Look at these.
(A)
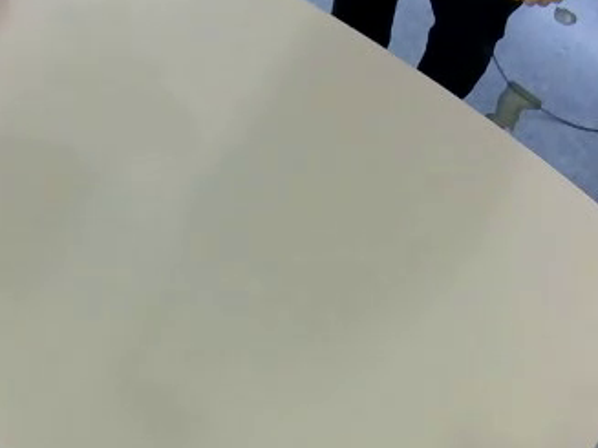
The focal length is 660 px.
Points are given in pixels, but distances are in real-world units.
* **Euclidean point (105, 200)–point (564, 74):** 1571 mm.
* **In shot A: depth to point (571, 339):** 630 mm.
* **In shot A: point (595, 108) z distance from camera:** 1772 mm.
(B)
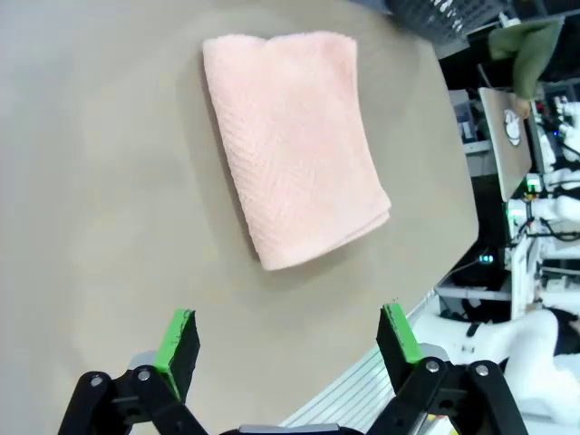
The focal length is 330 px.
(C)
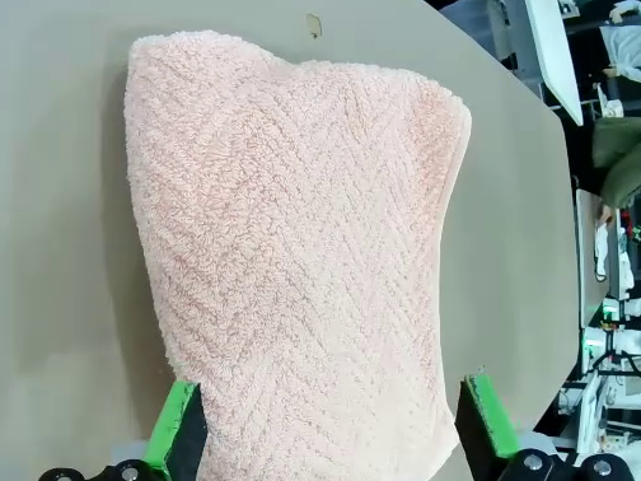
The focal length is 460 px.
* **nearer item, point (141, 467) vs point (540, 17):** Point (141, 467).
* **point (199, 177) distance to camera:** 182 mm.
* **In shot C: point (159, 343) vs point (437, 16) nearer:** Point (159, 343).
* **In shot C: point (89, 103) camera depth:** 181 mm.
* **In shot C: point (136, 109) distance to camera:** 177 mm.
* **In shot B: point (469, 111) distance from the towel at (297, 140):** 1862 mm.
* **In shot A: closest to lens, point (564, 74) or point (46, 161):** Point (46, 161).
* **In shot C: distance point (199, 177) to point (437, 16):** 399 mm.
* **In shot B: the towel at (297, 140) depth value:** 353 mm.
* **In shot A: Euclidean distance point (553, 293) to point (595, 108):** 1336 mm.
